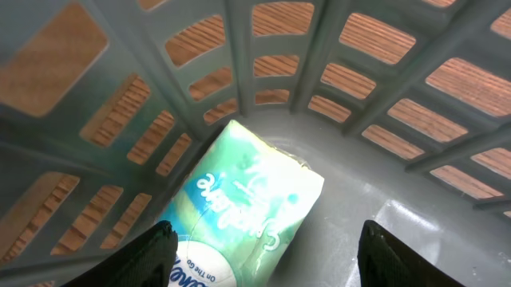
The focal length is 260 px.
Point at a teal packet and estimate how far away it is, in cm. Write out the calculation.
Pixel: (238, 208)
Opposite edges: (180, 190), (283, 252)
Span in pixels = sqrt((283 - 180)^2 + (252 - 190)^2) = 120 px
True span ≈ 5.1 cm
Depth = focal length * true span / span in pixels = 260 * 5.1 / 120 = 11.1 cm
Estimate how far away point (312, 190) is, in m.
0.114
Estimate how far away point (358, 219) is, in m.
0.130
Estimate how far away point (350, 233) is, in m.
0.081
